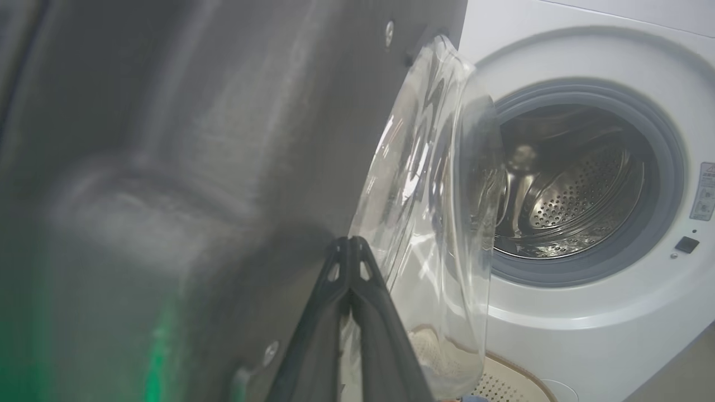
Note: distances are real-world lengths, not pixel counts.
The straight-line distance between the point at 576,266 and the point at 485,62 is 14.0 in.
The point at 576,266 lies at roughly 17.4 in from the camera.
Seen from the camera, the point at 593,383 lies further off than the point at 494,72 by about 4.3 in.
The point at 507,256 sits 19.4 in from the camera.
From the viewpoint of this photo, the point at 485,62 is 14.3 in away.
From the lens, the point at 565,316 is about 18.3 in away.
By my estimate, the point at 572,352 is 18.5 in from the camera.
